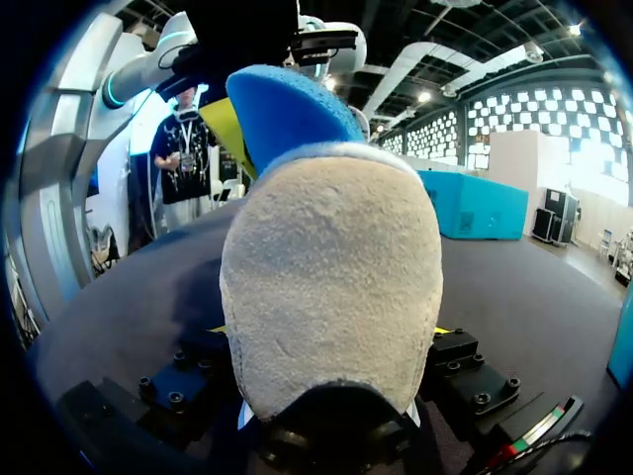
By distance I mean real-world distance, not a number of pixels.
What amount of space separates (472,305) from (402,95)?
7.545m

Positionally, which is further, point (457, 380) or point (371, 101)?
point (371, 101)

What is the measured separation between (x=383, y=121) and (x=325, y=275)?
7.946 meters

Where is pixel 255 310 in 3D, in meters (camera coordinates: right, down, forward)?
(-0.019, 0.017, 0.049)

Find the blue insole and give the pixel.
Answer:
[286, 109]

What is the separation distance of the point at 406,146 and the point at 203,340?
25.945 feet

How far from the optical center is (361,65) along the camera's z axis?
401.6 cm

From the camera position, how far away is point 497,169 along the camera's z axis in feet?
13.235

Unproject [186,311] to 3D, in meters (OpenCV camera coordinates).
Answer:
(-0.137, 0.065, 0.156)

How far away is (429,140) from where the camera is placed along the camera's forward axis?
19.421 ft

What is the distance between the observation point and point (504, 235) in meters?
0.402

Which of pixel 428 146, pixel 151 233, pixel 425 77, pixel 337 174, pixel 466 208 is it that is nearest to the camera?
pixel 337 174

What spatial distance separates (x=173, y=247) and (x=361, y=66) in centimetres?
608.8

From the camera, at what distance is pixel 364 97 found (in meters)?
5.687

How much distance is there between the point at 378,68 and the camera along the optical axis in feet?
12.994

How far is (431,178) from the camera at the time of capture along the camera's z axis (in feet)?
1.486

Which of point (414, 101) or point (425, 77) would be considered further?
point (414, 101)

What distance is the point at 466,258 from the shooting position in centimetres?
29.4
